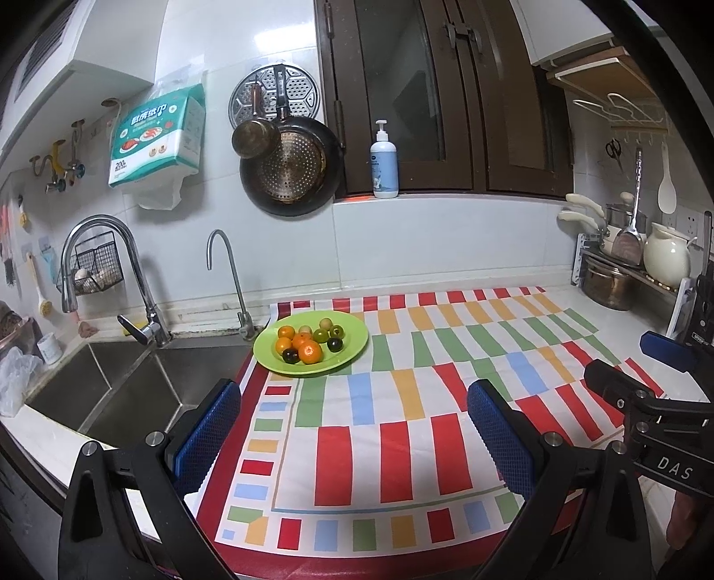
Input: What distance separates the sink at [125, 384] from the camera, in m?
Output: Depth: 0.449m.
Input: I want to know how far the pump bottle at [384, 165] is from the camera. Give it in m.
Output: I'd say 0.556m.
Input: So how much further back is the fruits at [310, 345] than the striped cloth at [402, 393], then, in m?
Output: 0.070m more distance.
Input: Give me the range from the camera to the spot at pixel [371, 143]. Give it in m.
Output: Looks like 0.586m.
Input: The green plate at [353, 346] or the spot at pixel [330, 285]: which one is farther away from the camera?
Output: I think the spot at pixel [330, 285].
